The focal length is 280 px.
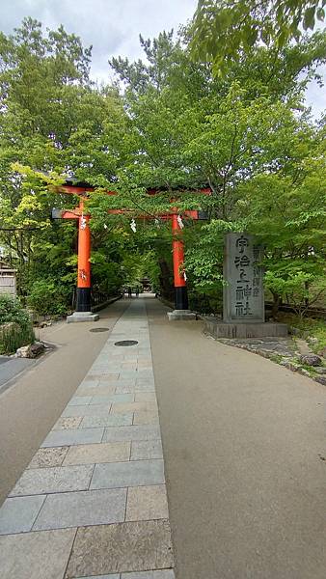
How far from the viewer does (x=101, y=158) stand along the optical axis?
35.9ft

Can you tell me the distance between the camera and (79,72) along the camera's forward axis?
52.0 ft

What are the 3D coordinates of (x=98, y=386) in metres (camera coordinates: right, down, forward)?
(-1.06, 1.61, 4.62)

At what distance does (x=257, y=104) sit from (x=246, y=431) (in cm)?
841

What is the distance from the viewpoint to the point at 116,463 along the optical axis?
253cm

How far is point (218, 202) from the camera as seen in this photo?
892 cm

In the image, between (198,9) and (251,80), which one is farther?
(251,80)

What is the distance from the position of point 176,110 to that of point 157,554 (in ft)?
37.8

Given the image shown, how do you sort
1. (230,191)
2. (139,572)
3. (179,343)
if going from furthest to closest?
(230,191), (179,343), (139,572)

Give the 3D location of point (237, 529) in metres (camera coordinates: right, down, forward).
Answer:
(0.49, 1.57, 1.82)

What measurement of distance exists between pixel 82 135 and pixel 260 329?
11954mm

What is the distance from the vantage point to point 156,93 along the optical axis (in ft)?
40.5

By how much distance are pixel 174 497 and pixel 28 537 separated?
1003 mm

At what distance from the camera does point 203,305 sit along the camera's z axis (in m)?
13.8

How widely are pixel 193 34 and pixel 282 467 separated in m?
3.89

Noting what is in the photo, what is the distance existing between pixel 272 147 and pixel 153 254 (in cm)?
1154

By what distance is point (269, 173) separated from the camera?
873 cm

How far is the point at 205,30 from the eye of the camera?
2.42m

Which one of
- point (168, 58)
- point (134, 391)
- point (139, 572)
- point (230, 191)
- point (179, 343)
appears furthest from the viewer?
point (168, 58)

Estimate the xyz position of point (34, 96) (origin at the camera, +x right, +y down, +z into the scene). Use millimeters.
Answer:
(-6427, -9605, 13914)

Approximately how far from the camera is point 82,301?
41.2 feet

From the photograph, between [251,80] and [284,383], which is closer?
[284,383]
